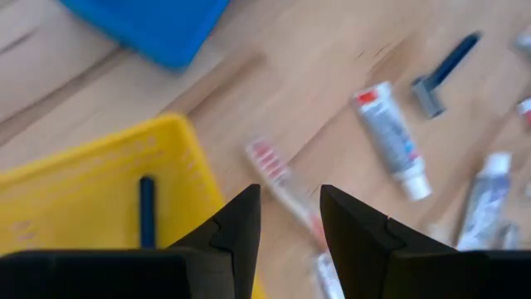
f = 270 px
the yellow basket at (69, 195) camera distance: 161 millimeters
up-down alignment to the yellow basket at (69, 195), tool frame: down 24 millimeters
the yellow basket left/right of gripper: left
